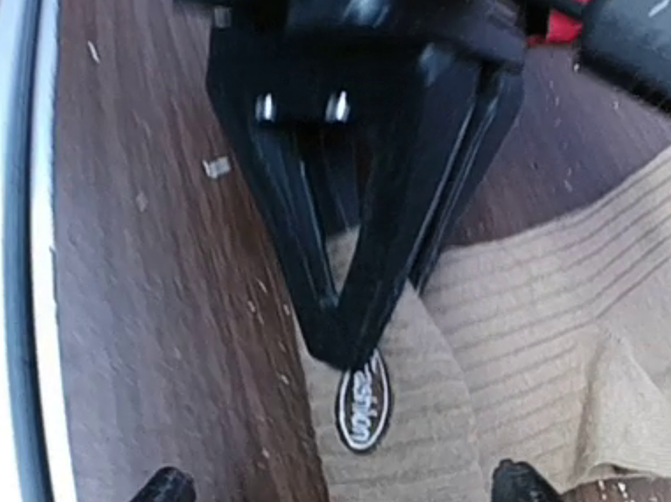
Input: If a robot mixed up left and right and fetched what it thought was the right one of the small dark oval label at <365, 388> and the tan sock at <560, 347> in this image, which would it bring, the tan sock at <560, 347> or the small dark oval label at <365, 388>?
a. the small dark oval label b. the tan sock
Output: a
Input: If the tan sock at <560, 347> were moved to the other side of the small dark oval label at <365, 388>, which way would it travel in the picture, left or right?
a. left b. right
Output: a
